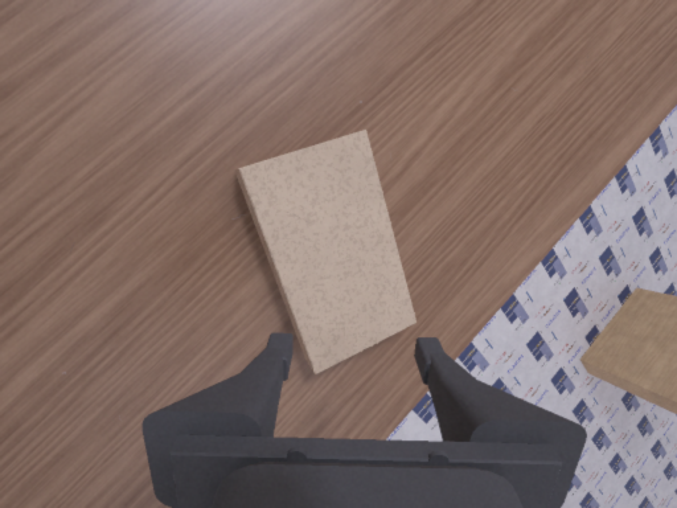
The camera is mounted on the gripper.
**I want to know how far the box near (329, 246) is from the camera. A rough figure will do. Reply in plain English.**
In camera coordinates, the box near (329, 246) has a depth of 9 inches.

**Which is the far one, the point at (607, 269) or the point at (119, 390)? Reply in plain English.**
In terms of distance to the camera, between the point at (607, 269) and the point at (119, 390) the larger belongs to the point at (607, 269).

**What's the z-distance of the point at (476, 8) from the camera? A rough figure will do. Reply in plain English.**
The point at (476, 8) appears at a camera distance of 11 inches.

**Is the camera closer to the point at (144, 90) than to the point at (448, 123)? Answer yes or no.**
yes

